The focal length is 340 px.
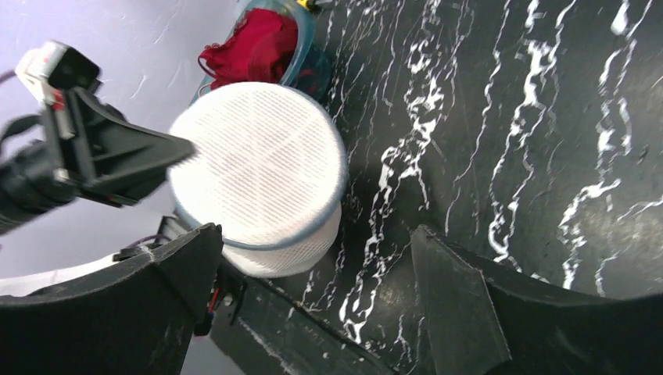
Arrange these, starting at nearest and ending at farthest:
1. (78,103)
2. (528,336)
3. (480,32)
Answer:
(528,336), (78,103), (480,32)

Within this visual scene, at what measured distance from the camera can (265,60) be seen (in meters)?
0.43

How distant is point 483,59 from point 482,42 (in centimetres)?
2.1

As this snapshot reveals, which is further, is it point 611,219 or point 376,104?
point 376,104

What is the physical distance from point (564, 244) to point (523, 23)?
0.687ft

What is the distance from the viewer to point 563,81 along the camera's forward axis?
28.2 cm

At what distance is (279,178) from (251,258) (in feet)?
0.25

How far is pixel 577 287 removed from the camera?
24.2 cm

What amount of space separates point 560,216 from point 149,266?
0.28 m

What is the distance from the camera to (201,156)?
0.941ft

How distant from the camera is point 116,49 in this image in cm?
68.6

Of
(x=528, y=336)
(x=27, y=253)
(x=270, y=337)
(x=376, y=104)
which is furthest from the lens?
(x=27, y=253)

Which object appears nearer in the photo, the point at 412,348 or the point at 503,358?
the point at 503,358

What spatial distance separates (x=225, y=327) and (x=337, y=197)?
1.213 feet

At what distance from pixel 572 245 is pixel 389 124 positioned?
22.2 cm

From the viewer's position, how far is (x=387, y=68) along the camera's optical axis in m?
0.43

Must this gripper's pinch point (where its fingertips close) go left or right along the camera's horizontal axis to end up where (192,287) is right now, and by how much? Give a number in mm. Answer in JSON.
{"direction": "left", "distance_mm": 40}

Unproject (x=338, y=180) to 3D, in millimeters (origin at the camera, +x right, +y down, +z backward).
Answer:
(5, -9, -282)

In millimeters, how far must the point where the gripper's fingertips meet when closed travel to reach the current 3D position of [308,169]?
141

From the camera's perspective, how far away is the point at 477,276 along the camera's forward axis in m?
0.09

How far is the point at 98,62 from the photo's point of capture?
26.38 inches

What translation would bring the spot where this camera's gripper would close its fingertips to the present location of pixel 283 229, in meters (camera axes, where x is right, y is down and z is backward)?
(-0.031, 0.013, -0.118)

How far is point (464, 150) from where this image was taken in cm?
32.9

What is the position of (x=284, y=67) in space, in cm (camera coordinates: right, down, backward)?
(-6.3, -16.3, -44.6)

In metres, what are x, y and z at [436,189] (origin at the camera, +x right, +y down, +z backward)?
(0.104, -0.002, -0.339)

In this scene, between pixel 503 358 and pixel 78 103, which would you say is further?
pixel 78 103

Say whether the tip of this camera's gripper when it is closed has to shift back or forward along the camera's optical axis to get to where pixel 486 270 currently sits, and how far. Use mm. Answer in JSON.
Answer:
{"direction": "back", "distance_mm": 59}
